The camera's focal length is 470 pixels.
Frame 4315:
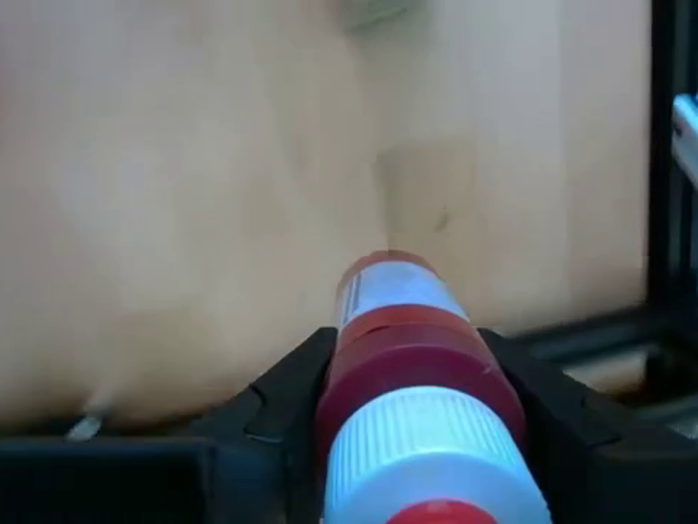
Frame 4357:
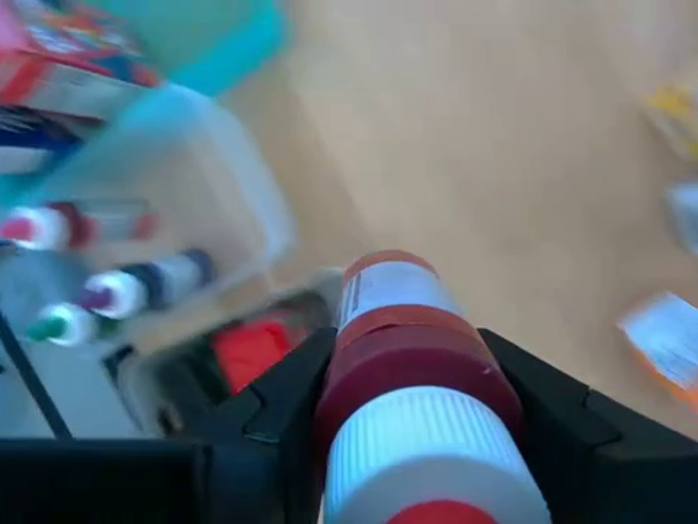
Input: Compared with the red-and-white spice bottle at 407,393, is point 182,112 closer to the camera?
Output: no
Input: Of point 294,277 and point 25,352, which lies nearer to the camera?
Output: point 294,277
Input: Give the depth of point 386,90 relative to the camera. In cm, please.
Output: 32.3
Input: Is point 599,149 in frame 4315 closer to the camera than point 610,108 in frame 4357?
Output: yes
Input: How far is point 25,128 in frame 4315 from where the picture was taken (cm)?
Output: 19.7
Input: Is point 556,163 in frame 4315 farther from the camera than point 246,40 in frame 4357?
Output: no
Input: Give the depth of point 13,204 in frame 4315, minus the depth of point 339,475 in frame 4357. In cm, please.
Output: 14.4
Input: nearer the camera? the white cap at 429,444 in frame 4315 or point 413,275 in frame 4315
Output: white cap at 429,444 in frame 4315
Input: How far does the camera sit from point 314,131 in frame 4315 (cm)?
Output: 21.3
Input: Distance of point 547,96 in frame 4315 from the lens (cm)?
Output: 22.3
